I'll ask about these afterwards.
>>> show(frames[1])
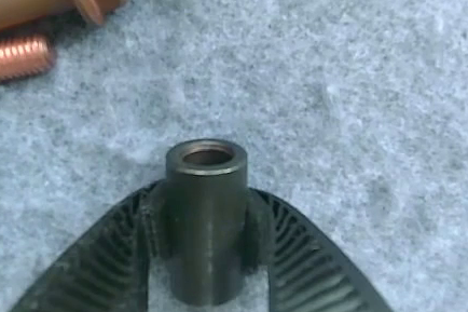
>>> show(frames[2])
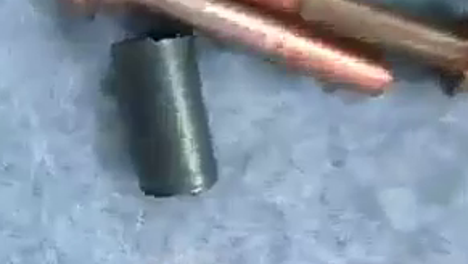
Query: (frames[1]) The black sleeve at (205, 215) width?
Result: 21mm
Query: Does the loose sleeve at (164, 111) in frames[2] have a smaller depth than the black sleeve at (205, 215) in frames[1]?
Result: no
